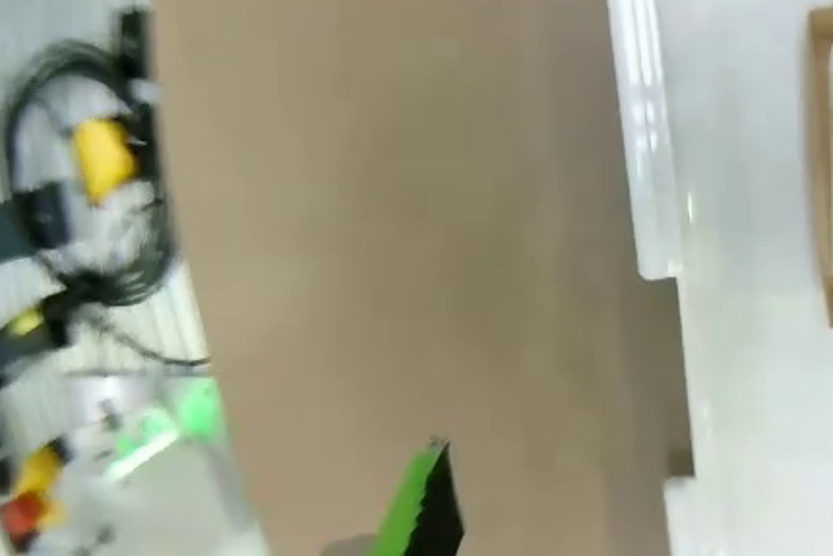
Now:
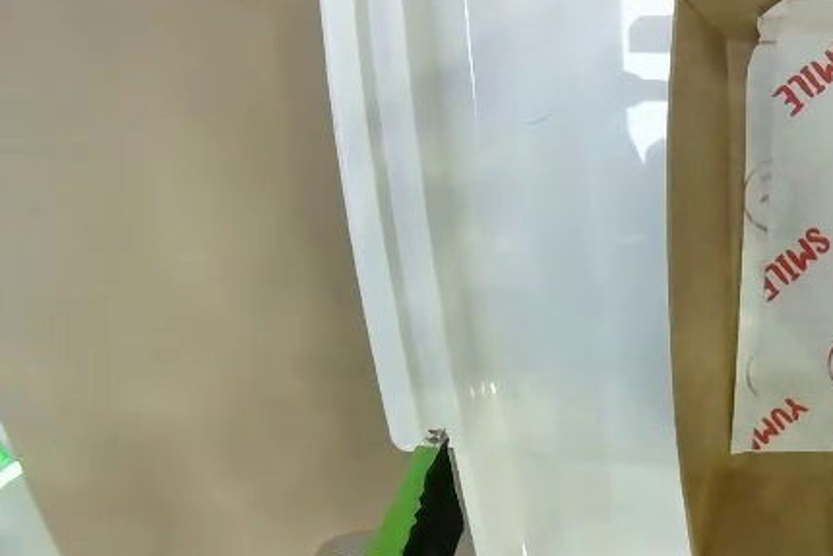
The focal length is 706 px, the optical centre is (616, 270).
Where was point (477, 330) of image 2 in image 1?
[684, 209]
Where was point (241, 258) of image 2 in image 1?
[502, 185]
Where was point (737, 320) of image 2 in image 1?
[832, 193]
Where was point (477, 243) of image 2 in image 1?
[684, 156]
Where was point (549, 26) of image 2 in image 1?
[724, 33]
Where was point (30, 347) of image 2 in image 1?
[262, 286]
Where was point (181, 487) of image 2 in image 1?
[409, 382]
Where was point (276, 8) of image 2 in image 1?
[539, 21]
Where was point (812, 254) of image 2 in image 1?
out of view
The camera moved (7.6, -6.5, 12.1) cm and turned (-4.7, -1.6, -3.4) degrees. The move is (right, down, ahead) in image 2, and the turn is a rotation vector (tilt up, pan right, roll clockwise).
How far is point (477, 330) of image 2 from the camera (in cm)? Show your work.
Same point in image 1: (684, 209)
Lens distortion: small
Corrected for the turn = (684, 209) rotated by (4.7, 1.6, 3.4) degrees = (710, 155)
Shift in x = 710 - 477 = 233 px
Pixels from centre = 710 - 616 = 94 px
Depth = (focal length × move right - pixels from centre × move ahead) / shift = (706 × 7.6 - 94 × 12.1) / 233 = (5365.6 - 1137.4) / 233 = 4228.2 / 233 = 18.1 cm
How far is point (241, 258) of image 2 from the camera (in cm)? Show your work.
Same point in image 1: (502, 185)
Lens distortion: too large to triangulate
Depth ≈ 19.8 cm
